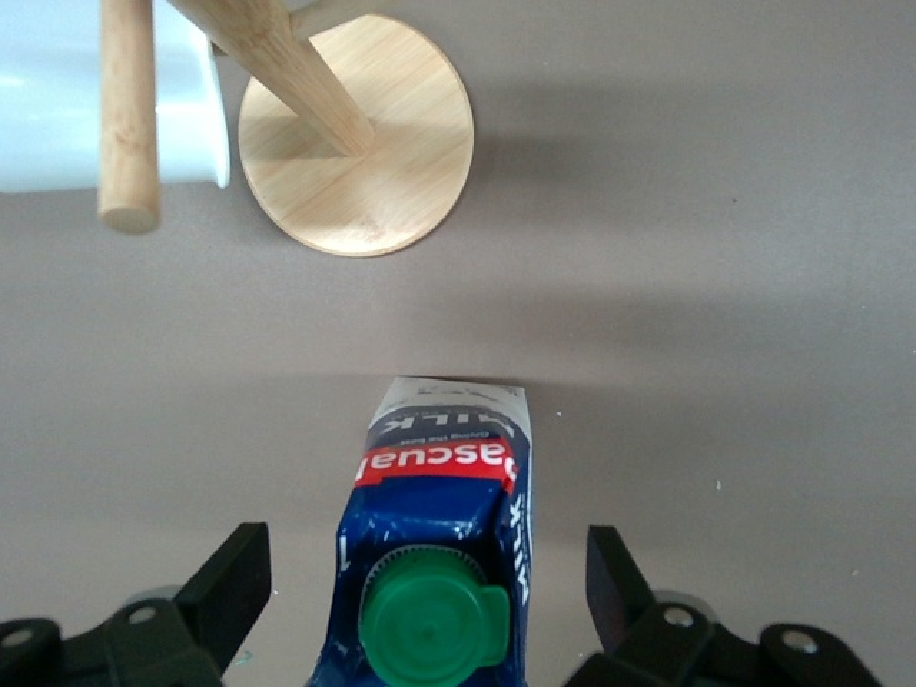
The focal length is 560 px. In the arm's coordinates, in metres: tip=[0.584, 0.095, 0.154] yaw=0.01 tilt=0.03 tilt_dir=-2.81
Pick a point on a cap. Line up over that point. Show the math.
Cap: pixel (430, 627)
Spot straight below the gripper: (427, 559)
Offset right in the image ≈ 0.004 m
Offset up in the image ≈ 0.003 m
Image right, in the arm's axes = (cos(yaw), sin(yaw)) = (cos(0.01), sin(0.01)) = (1.000, 0.010)
Image up, in the arm's axes = (-sin(yaw), cos(yaw)) = (-0.010, 1.000)
Move = offset right * image right + offset up * image up = 0.004 * (1.000, 0.010) + 0.003 * (-0.010, 1.000) = (0.004, 0.003) m
New position = tip + move = (0.584, 0.095) + (0.004, 0.003) = (0.588, 0.098) m
Distance to move = sqrt(0.004^2 + 0.003^2) = 0.005 m
Lined up already (within 0.02 m)? 0.005 < 0.02, so yes
